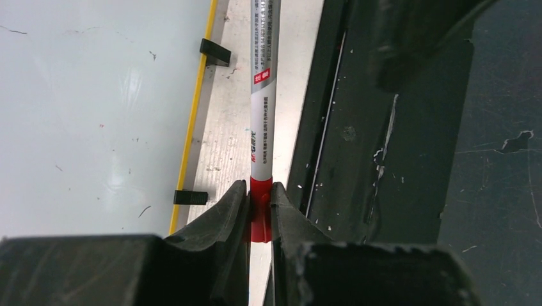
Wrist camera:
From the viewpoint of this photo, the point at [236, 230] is 3.3in away.
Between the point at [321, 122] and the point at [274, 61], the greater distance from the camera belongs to the point at [321, 122].
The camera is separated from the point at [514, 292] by 10.8in.
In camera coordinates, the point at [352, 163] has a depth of 11.3in.
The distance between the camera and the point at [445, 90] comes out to 11.3in.
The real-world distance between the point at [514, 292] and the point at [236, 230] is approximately 13.4in.
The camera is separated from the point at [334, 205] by 11.2in.
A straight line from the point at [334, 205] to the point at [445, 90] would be 6.6in long.
